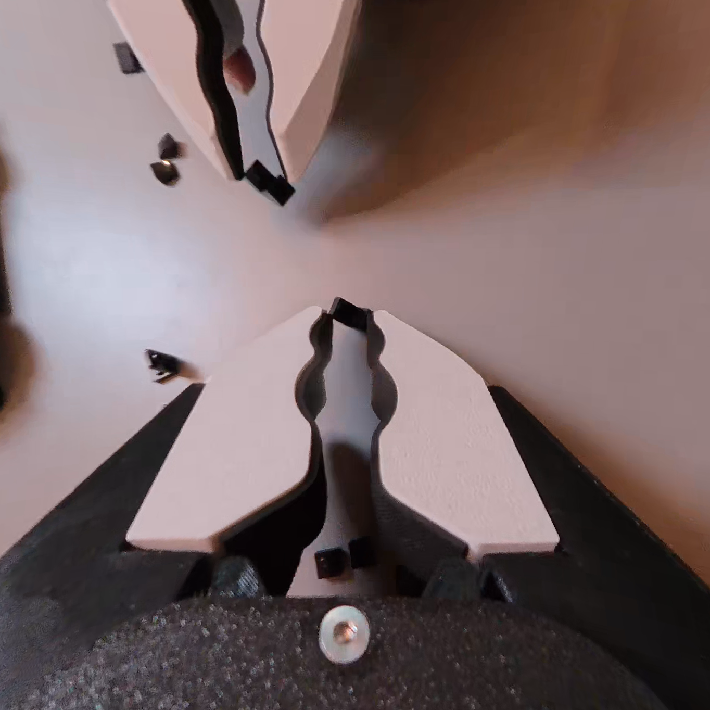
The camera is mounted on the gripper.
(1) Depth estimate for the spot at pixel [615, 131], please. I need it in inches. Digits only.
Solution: 5.9
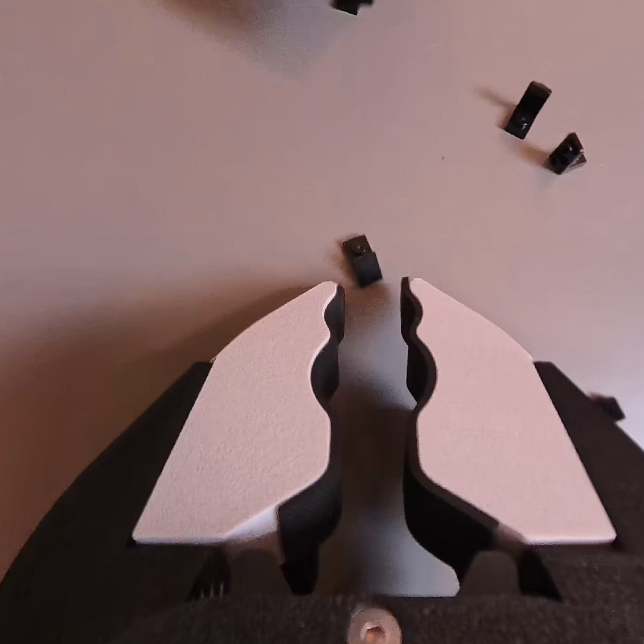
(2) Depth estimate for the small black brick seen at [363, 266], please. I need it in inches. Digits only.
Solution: 5.9
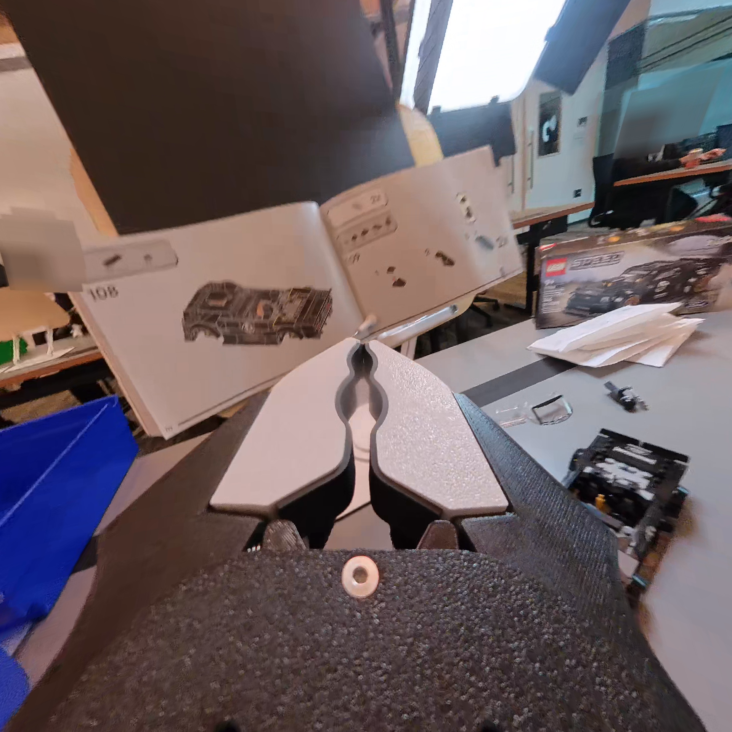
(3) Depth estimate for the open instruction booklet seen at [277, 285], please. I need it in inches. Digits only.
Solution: 9.5
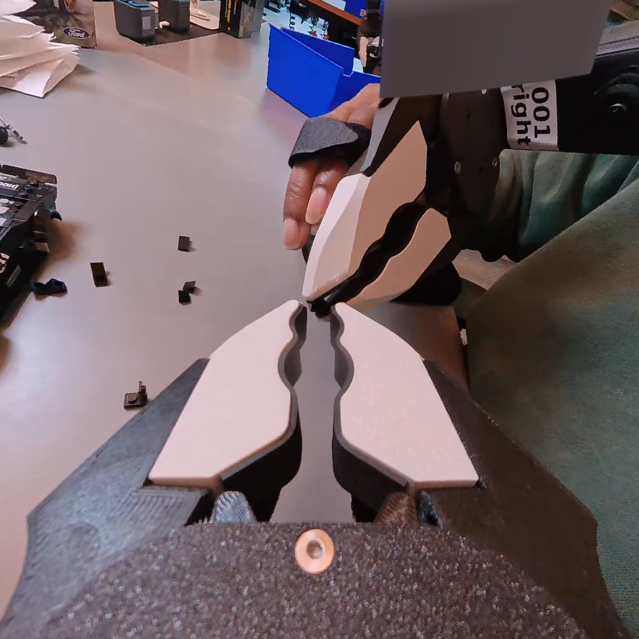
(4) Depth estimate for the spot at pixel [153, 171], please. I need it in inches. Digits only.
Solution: 13.6
